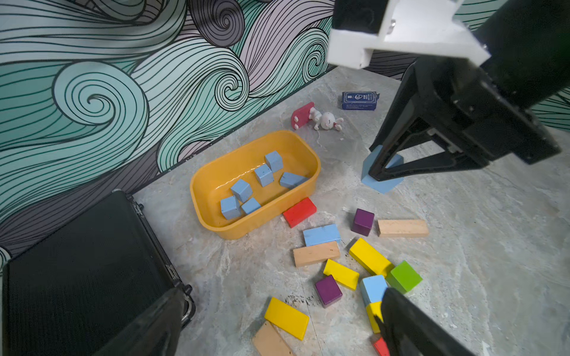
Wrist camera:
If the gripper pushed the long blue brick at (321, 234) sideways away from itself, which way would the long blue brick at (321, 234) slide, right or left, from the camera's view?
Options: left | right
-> right
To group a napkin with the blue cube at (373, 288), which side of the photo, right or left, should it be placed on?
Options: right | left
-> right
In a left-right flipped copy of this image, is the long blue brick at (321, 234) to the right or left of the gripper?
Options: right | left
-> left
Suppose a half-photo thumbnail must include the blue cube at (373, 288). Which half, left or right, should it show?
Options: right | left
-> right
